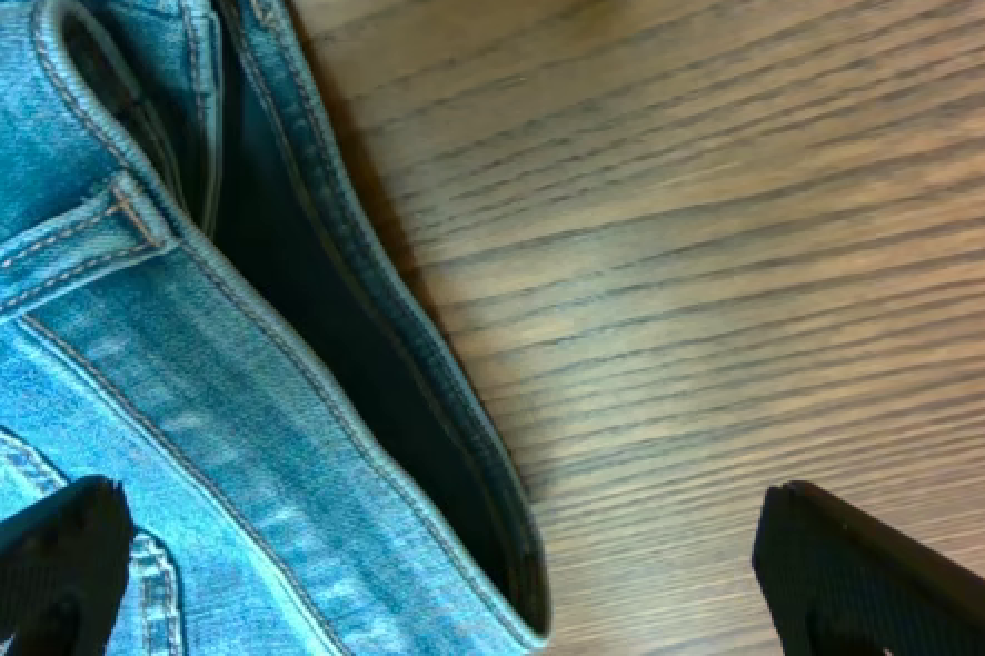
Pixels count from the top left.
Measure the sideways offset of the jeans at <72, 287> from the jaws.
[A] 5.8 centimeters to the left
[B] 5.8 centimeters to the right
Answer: A
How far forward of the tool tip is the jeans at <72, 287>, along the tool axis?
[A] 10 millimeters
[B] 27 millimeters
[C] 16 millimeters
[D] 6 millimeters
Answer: B
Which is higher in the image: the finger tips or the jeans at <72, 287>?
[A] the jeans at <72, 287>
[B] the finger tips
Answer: A
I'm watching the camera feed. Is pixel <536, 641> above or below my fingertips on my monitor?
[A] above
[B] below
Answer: B
